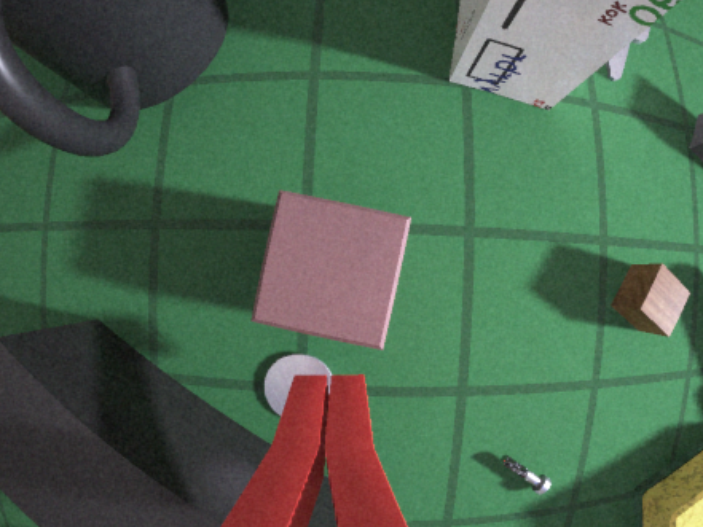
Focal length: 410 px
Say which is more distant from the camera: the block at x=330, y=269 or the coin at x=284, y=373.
the coin
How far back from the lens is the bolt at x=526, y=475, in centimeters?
12.9 centimeters
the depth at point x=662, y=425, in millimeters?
135 millimeters
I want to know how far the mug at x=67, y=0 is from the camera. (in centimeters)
7.0 centimeters
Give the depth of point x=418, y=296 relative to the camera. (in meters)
0.137 meters
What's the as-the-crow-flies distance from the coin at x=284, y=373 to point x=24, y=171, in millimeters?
145 millimeters
